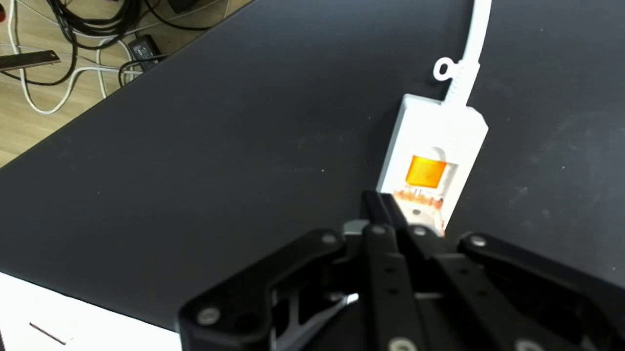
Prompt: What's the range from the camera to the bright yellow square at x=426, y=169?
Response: Depth: 23.0 centimetres.

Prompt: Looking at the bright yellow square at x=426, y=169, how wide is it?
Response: Best guess: 2.1 centimetres.

